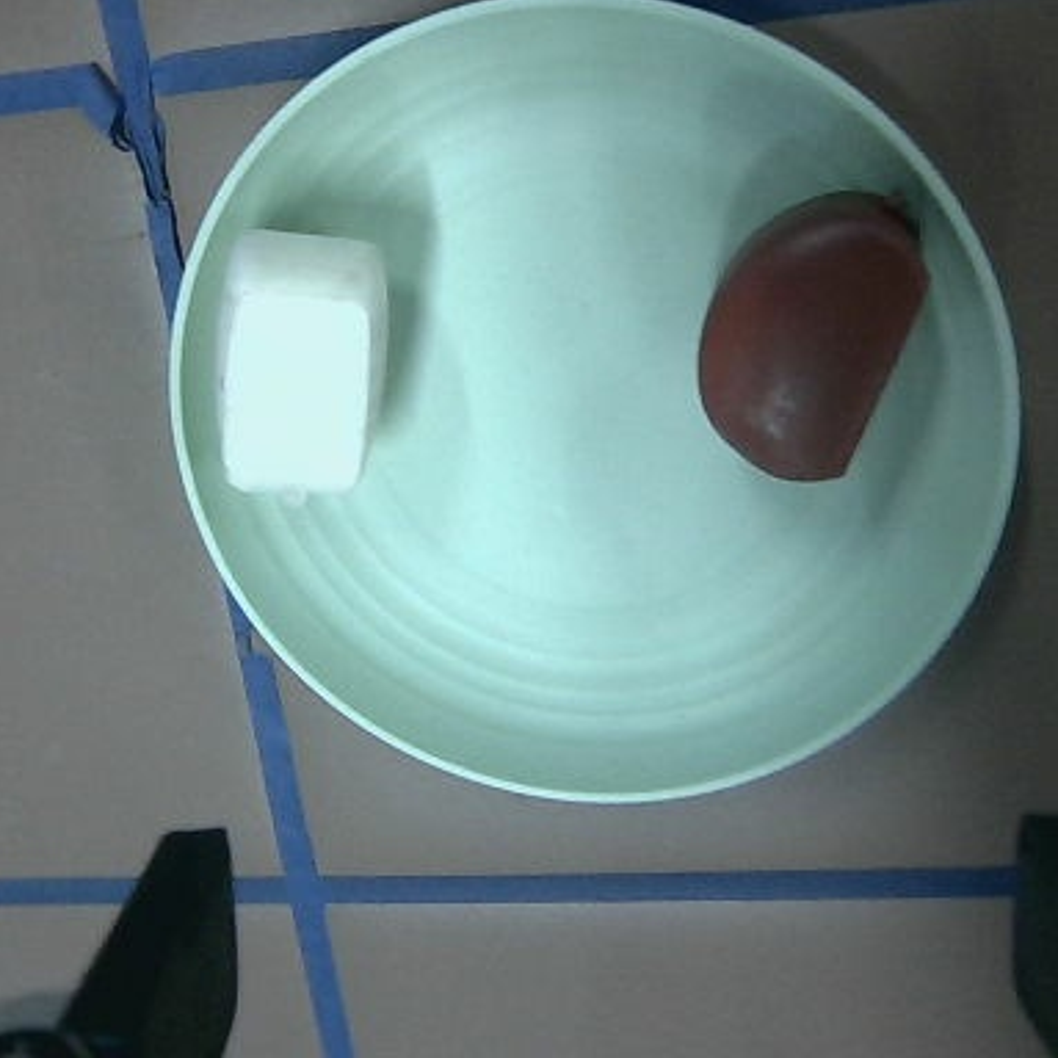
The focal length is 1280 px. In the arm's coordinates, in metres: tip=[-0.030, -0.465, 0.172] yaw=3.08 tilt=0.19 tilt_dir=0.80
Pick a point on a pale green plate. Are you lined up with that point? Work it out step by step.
Pale green plate: pixel (559, 595)
Spot straight below the gripper: (651, 458)
Offset right in the picture ~ -0.024 m
Offset up in the picture ~ -0.040 m
Picture right, in the arm's axes = (cos(yaw), sin(yaw)) = (cos(3.08), sin(3.08)) = (-0.998, 0.062)
Picture up, in the arm's axes = (-sin(yaw), cos(yaw)) = (-0.062, -0.998)
Move = offset right * picture right + offset up * picture up = -0.024 * (-0.998, 0.062) + (-0.040) * (-0.062, -0.998) = (0.026, 0.038) m
New position = tip + move = (-0.030, -0.465) + (0.026, 0.038) = (-0.004, -0.427) m
Distance to move = sqrt(0.026**2 + 0.038**2) = 0.046 m
Lined up (within 0.02 m)? 0.046 >= 0.02, so no
